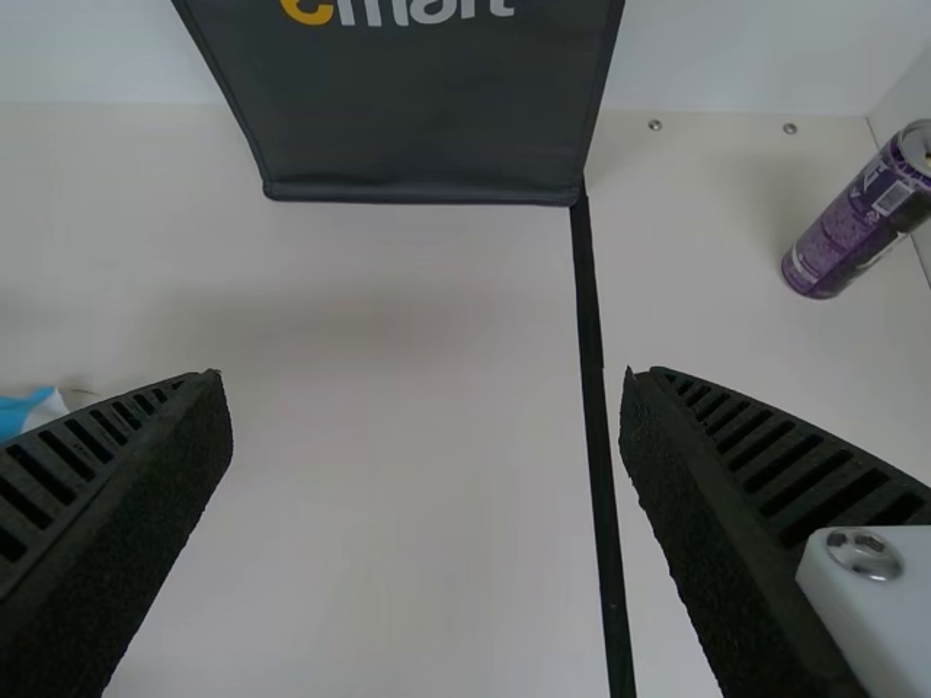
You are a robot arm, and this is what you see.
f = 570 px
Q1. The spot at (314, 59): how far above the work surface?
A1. about 14.8 centimetres

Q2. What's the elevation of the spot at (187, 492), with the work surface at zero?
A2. about 33.7 centimetres

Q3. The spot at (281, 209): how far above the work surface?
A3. about 0.0 centimetres

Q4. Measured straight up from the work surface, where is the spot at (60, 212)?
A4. about 0.0 centimetres

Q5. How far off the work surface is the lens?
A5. about 43.4 centimetres

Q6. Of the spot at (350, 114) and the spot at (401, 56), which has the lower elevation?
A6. the spot at (350, 114)

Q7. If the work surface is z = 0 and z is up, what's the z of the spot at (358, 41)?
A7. about 16.3 centimetres

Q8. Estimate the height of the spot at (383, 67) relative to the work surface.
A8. about 14.1 centimetres

